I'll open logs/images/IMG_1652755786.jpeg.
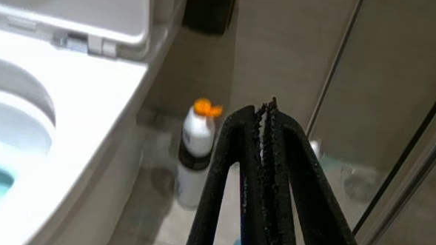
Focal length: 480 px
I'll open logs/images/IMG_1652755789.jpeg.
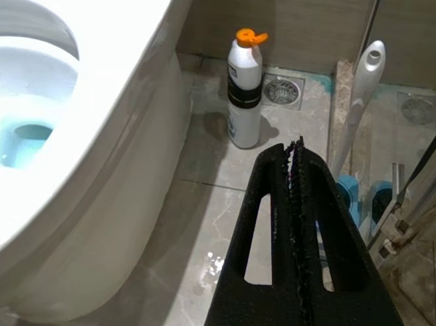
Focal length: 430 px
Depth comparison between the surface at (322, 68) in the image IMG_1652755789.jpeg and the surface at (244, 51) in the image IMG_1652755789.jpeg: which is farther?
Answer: The surface at (322, 68) in the image IMG_1652755789.jpeg.
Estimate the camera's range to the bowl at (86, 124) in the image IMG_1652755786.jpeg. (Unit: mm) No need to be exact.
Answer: 608 mm.
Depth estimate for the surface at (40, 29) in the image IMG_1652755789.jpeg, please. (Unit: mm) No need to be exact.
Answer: 573 mm.
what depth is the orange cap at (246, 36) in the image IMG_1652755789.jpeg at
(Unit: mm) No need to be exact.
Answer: 724 mm.
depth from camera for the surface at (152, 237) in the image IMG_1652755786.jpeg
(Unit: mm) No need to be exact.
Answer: 969 mm.
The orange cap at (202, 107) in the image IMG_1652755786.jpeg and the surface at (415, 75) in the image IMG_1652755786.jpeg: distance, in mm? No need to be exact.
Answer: 420 mm.
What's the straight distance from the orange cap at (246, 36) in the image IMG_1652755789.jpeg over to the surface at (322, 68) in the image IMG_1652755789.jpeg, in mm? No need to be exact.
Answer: 374 mm.
